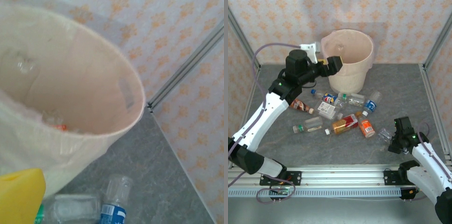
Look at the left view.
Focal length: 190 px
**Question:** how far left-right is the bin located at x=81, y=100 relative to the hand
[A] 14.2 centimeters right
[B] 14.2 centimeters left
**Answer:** B

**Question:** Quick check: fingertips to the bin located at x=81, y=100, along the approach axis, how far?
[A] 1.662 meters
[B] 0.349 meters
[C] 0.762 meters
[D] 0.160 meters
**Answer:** B

